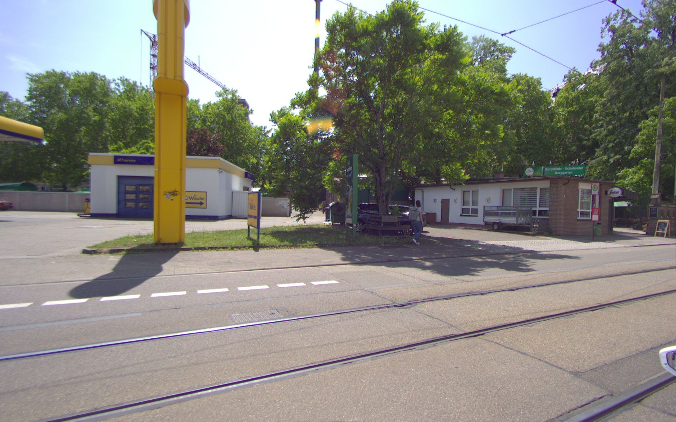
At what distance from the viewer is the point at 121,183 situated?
25.6 metres

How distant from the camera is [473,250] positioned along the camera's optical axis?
12.2 meters

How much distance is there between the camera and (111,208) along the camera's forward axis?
25.4 metres

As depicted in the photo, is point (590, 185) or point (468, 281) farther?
point (590, 185)

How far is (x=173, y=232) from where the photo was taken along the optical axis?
10.7m

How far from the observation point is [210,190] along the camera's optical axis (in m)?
25.8

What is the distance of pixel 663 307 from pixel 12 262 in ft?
41.9

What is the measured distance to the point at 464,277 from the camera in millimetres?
7465

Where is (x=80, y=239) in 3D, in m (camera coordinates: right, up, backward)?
(-8.81, -0.85, -11.73)

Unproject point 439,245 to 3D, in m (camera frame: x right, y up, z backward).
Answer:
(3.76, -1.16, -13.22)

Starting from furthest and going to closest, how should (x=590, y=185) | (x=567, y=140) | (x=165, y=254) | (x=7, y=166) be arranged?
1. (x=567, y=140)
2. (x=7, y=166)
3. (x=590, y=185)
4. (x=165, y=254)

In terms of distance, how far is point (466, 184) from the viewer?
2664 centimetres

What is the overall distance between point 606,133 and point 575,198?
22752mm

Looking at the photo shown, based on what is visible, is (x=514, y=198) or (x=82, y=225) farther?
(x=514, y=198)

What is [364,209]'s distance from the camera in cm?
1835

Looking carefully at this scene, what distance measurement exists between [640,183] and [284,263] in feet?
110

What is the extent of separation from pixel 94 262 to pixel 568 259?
1300 centimetres

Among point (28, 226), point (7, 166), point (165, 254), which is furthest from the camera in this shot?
point (7, 166)

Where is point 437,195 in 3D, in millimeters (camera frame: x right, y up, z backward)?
(8171, 1482, -29220)

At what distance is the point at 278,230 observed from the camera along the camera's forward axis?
571 inches

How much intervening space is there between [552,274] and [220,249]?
29.2ft

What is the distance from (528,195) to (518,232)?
3.78 m

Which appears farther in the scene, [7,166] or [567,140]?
[567,140]
